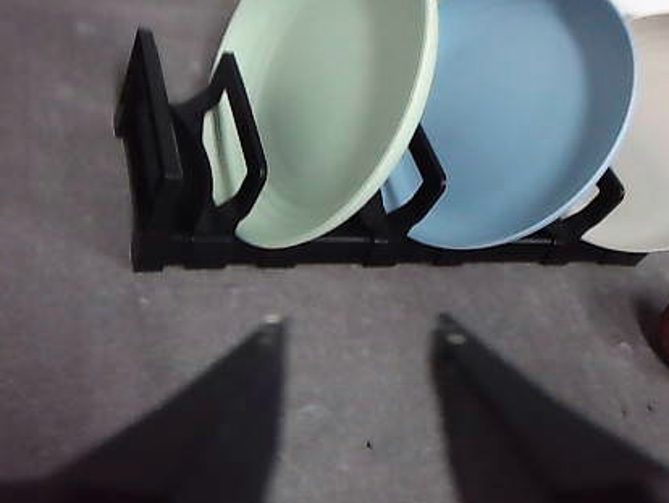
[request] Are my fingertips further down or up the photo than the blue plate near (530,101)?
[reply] In the photo, the fingertips appear further down.
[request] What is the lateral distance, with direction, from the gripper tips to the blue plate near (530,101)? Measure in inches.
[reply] Lining my fingers up with the blue plate near (530,101) takes a sideways move of 4.5 in to the right.
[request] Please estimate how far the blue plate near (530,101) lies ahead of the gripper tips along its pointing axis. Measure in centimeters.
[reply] Along the tool axis, the blue plate near (530,101) sits beyond the tool tip by 36.5 cm.
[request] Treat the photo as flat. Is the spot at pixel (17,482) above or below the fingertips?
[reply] In the photo, the spot at pixel (17,482) is below the fingertips.
